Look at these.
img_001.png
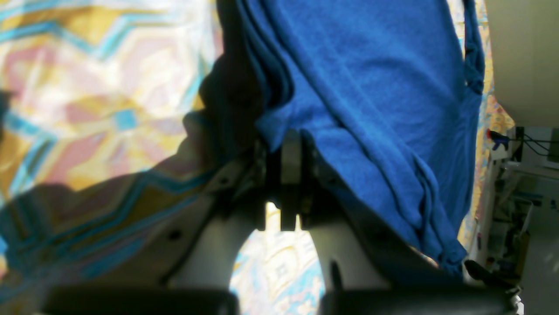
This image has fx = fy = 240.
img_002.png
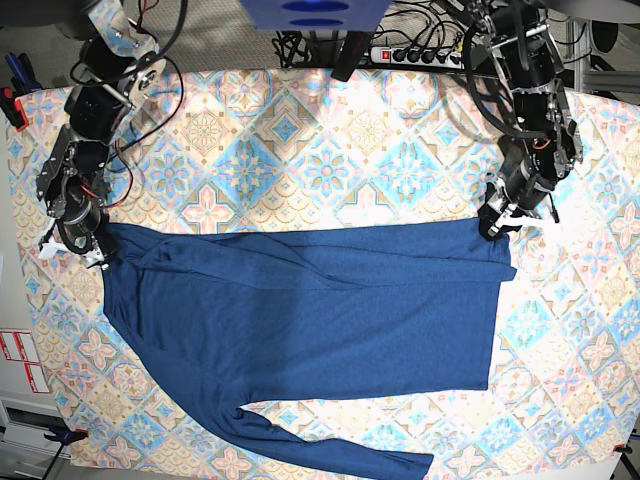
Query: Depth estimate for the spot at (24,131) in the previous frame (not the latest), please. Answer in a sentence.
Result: I'd say 2.9 in.
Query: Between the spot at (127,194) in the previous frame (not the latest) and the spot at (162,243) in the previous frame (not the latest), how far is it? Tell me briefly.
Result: 1.8 in or so.
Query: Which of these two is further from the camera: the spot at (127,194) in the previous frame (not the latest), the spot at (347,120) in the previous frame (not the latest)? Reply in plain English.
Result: The spot at (347,120) in the previous frame (not the latest), by depth.
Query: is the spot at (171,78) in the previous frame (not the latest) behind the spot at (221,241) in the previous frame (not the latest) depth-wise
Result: yes
